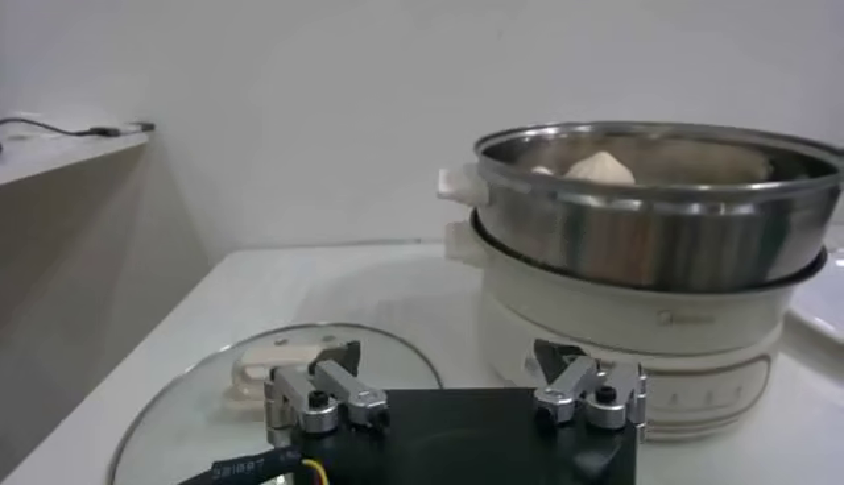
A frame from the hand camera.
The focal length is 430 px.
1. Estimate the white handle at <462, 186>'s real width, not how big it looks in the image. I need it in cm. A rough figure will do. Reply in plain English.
The white handle at <462, 186>: about 4 centimetres.
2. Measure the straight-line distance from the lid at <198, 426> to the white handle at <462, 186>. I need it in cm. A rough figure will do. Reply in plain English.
The distance is about 32 centimetres.
